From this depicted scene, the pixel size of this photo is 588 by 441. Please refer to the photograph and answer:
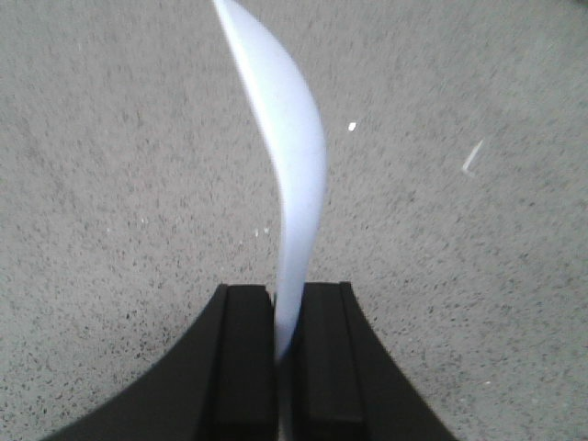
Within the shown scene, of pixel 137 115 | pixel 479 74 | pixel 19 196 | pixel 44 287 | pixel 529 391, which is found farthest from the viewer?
pixel 479 74

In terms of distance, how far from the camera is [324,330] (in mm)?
92

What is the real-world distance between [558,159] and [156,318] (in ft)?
1.17

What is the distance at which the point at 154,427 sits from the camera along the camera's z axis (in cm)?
6.3

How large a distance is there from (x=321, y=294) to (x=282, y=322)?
1.3 centimetres

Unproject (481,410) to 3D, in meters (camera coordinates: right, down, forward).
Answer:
(0.130, 0.136, 0.301)

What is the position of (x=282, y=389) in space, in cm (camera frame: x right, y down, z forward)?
(0.0, 3.8, 9.2)

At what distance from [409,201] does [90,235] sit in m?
0.25

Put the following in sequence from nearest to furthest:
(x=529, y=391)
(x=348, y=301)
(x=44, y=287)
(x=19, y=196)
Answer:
(x=348, y=301), (x=529, y=391), (x=44, y=287), (x=19, y=196)

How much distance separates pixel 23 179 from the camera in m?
0.37

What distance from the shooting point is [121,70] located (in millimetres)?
433

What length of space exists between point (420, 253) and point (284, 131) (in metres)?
0.28

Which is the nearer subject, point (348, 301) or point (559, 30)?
point (348, 301)

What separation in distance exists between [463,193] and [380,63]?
15.4 centimetres

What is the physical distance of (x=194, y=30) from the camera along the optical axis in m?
0.46

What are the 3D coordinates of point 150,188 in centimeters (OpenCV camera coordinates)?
(-10.9, -1.1, 37.3)

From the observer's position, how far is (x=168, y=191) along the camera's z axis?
14.66 inches

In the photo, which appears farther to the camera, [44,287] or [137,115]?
[137,115]

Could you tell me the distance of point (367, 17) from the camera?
0.47 meters

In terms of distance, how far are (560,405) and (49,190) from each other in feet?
1.33

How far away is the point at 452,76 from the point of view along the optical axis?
439mm

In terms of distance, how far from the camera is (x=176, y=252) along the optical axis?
1.141ft

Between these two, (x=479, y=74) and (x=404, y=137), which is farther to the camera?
(x=479, y=74)
